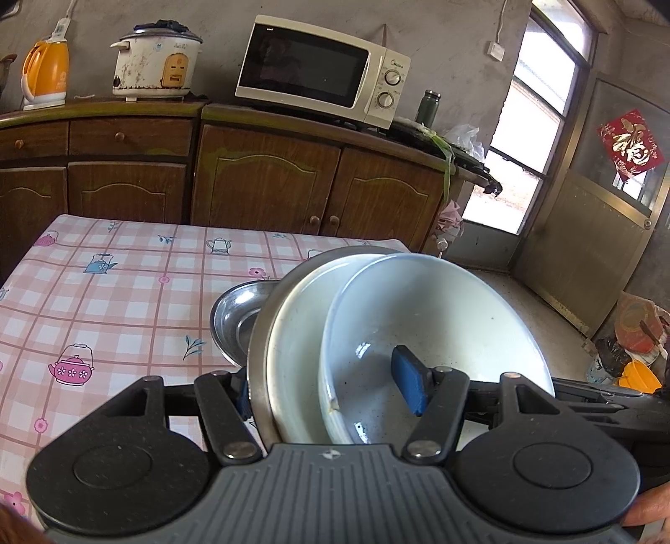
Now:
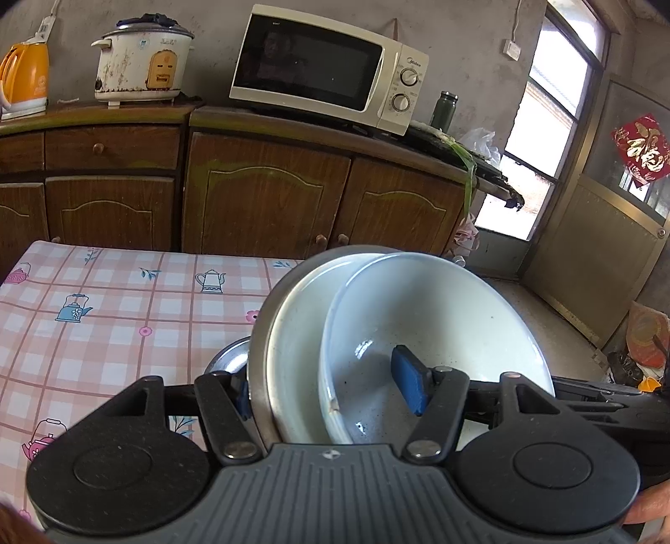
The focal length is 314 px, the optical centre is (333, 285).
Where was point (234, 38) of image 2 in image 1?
[239, 43]
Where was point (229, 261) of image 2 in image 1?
[234, 232]
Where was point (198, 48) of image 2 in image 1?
[206, 52]
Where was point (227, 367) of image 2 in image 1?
[233, 302]
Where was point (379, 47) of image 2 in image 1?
[366, 52]
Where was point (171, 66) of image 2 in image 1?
[183, 68]
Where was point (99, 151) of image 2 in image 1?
[121, 139]
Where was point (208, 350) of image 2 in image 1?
[217, 293]
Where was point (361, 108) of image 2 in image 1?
[350, 105]
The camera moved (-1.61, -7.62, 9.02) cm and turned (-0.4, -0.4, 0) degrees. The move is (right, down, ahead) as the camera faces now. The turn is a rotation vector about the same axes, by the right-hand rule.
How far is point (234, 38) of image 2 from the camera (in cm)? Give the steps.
In image 1: (239, 43)
Lens distortion: too large to triangulate
Depth by eye ≈ 77.7 cm
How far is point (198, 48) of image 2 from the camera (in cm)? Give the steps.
In image 1: (206, 52)
Lens distortion: too large to triangulate
Depth by eye ≈ 76.2 cm
